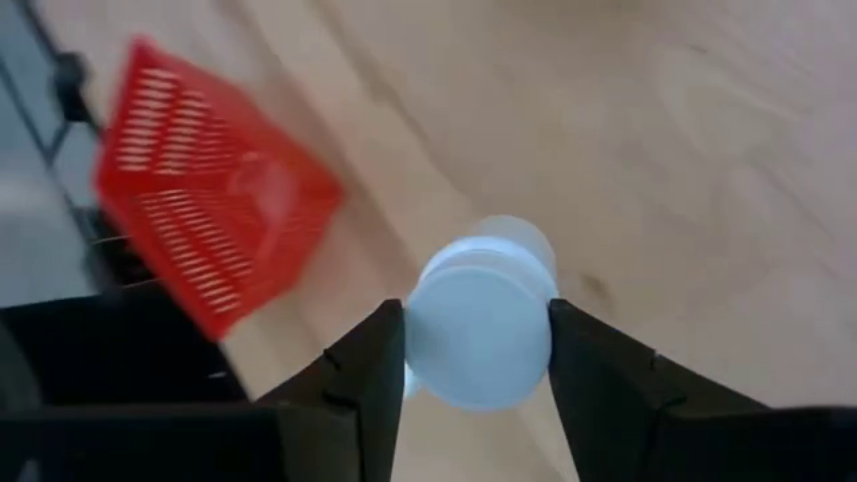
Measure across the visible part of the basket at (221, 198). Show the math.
True size ≈ 15.4 cm
Edges: (115, 114), (296, 279)
Size in the image = √((296 − 115)² + (279 − 114)²) = 245 px
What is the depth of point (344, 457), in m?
0.055
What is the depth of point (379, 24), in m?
0.243
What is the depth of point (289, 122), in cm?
28.1
